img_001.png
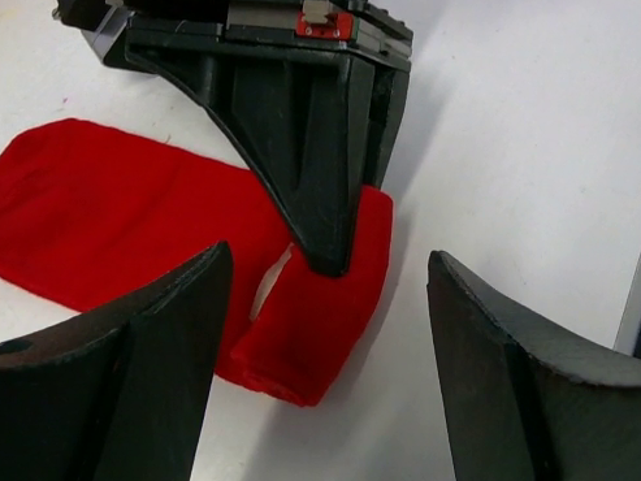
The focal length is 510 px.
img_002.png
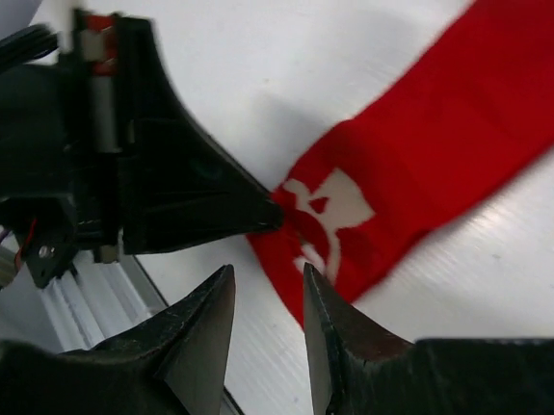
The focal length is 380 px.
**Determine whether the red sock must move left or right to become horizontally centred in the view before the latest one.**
Right.

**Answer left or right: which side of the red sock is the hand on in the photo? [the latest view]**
Left.

